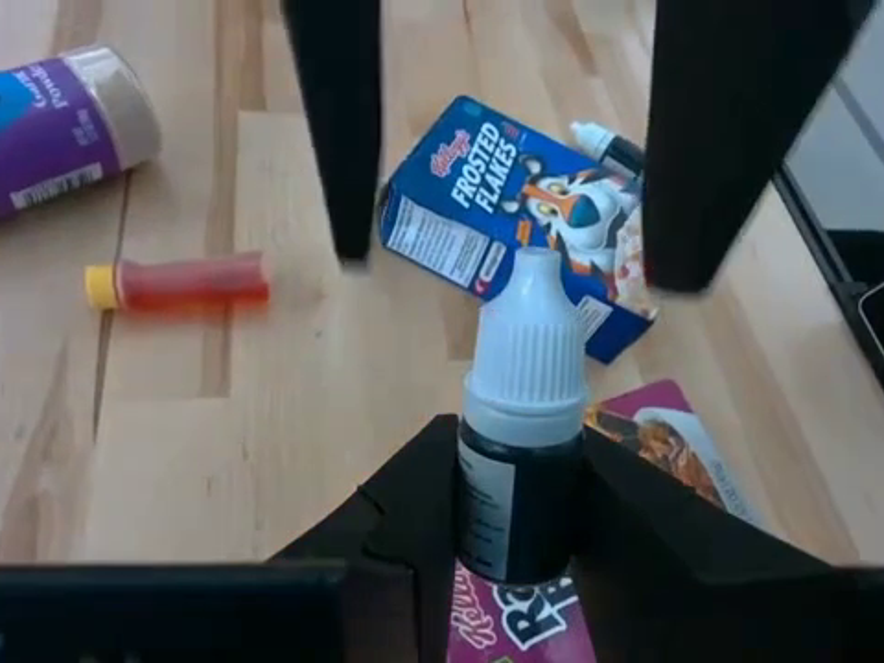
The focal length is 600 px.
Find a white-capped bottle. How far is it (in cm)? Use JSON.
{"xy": [527, 380], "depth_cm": 7.8}
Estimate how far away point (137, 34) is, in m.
0.305
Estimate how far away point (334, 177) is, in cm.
7.0
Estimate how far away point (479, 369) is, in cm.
8.2
